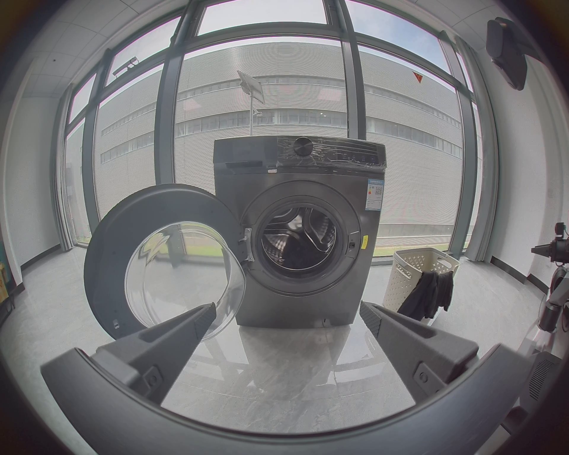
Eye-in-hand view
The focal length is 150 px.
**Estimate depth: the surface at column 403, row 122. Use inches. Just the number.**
36.0

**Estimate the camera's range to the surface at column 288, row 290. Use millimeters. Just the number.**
605

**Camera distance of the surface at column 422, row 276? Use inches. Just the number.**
20.0

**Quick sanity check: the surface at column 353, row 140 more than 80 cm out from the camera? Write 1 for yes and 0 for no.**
0

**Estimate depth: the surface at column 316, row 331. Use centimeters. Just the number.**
66.6

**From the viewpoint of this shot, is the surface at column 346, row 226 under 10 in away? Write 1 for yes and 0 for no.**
0

